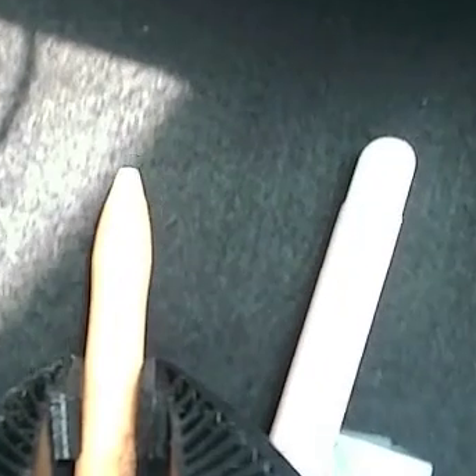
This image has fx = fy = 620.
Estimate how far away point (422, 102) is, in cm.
15.1
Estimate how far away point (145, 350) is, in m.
0.137
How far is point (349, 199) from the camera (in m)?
0.142
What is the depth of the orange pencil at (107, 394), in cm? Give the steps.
True size ≈ 1.1 cm
Opposite edges: (82, 393), (138, 397)
Apparent size = √((138 - 82)² + (397 - 393)²) = 56 px
Depth = focal length × true size / apparent size = 620 × 1.1 / 56 = 12.2 cm
